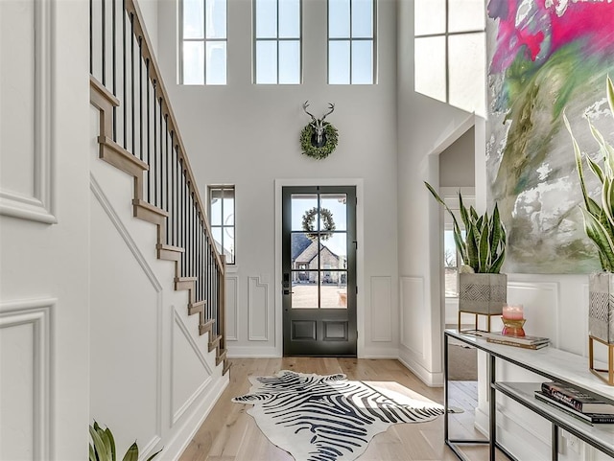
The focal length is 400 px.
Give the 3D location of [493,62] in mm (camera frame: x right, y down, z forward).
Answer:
(1224, -1101, 2650)

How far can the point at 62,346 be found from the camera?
849 mm

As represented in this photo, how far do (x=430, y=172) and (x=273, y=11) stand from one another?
302 cm

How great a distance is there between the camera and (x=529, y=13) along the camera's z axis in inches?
87.7

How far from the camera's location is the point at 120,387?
1.74 metres

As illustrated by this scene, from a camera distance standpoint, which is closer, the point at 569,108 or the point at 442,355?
the point at 569,108

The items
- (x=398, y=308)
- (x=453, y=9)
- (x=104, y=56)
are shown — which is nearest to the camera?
(x=104, y=56)

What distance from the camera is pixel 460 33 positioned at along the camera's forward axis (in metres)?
3.24

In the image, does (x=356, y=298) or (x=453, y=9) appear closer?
(x=453, y=9)

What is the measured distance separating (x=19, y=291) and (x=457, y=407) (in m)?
3.29

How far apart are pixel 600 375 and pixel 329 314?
362cm

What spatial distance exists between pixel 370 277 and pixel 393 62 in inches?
106

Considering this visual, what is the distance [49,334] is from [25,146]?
0.37 metres

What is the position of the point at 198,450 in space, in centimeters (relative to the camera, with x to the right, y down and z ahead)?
(-67, 135, 248)

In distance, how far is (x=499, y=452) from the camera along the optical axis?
2.48 m

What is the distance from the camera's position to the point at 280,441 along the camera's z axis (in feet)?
8.56

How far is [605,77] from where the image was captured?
5.48 feet

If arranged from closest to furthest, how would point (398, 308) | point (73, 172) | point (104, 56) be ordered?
point (73, 172)
point (104, 56)
point (398, 308)

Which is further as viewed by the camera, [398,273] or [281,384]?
[398,273]

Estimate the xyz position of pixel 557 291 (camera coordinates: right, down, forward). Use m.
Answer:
(1.26, 0.31, 2.03)

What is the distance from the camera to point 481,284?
242 centimetres

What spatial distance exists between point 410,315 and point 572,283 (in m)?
2.70

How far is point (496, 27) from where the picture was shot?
2.62 meters
